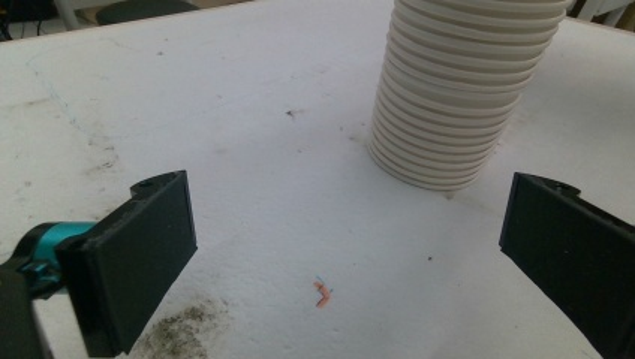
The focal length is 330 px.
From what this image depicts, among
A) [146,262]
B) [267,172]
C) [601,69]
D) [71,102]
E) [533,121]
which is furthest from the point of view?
[601,69]

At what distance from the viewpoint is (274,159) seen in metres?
0.194

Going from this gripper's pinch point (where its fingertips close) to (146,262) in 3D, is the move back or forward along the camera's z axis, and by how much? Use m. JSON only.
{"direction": "back", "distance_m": 0.044}

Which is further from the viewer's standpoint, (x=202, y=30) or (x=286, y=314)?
(x=202, y=30)

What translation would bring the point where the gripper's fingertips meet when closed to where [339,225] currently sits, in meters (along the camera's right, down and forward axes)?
(0.001, 0.015, 0.046)

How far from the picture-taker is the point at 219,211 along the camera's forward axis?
0.527 ft

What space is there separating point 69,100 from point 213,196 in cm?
15.0

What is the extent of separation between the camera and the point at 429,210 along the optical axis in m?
0.171

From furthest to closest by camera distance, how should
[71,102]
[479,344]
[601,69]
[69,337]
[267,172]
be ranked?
1. [601,69]
2. [71,102]
3. [267,172]
4. [479,344]
5. [69,337]

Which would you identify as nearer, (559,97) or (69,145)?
(69,145)

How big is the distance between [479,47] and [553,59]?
0.316 metres

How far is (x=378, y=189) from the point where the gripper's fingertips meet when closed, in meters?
0.071

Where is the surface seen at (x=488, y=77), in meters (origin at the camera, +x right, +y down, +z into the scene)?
(0.074, -0.045, 0.141)

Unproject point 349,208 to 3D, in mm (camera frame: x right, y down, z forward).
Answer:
(16, 15, 168)

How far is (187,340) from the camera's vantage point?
0.115 meters

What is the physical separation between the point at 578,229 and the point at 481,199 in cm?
11.2

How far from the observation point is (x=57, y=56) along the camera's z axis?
0.927 ft

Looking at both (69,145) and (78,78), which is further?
(78,78)

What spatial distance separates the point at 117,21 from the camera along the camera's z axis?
0.810 m

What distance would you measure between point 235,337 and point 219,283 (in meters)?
0.024

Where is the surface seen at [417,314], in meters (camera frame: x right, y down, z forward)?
(0.039, 0.053, 0.127)

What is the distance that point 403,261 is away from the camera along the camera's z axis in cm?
14.6

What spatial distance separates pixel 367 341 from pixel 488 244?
8.0cm

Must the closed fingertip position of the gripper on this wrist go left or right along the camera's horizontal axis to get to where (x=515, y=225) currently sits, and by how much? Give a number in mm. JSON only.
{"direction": "right", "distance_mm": 47}

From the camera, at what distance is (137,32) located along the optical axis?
340 mm

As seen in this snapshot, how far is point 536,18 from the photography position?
12.6 centimetres

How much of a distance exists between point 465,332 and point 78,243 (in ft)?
0.418
